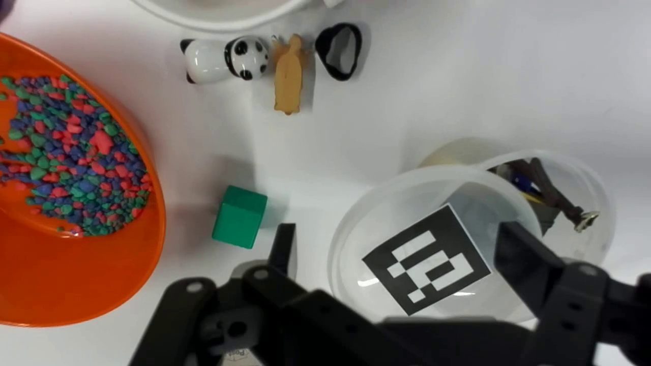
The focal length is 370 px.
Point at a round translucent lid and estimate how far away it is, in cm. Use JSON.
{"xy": [350, 253], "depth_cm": 21.9}
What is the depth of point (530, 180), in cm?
21.3
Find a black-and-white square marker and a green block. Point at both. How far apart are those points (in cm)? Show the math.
Black-and-white square marker: pixel (374, 258), depth ≈ 21.9 cm
Green block: pixel (238, 218), depth ≈ 24.9 cm
Difference across the image ≈ 8.9 cm
Depth difference = 24.9 - 21.9 = 3.0 cm
Straight-line distance = √(difference across the image² + depth difference²) = √(8.9² + 3.0²) = 9.4 cm
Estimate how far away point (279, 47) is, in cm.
22.9
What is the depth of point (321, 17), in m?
0.231
